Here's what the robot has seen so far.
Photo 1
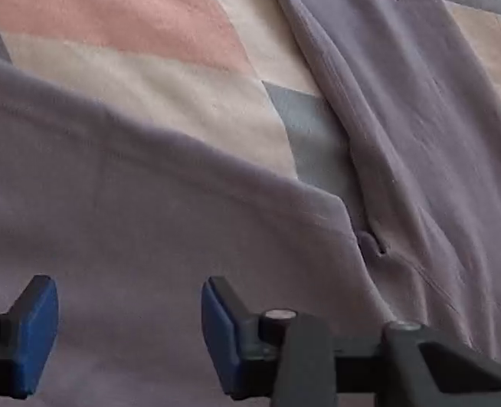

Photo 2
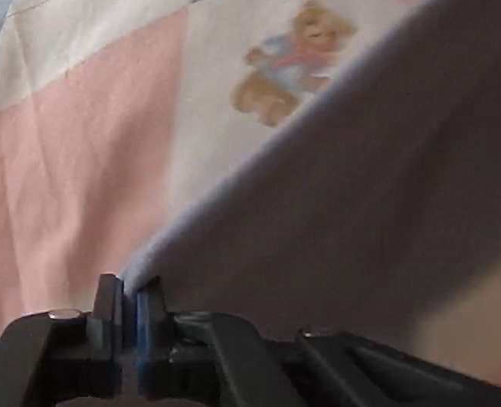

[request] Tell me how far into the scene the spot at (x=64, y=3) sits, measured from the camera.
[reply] 11.7 inches
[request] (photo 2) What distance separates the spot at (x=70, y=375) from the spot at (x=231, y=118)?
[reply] 7.2 inches
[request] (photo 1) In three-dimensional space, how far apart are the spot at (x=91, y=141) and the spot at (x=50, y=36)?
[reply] 2.1 inches
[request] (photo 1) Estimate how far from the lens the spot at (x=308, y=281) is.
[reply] 12.3 inches
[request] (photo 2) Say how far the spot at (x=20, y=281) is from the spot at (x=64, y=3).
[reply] 6.2 inches
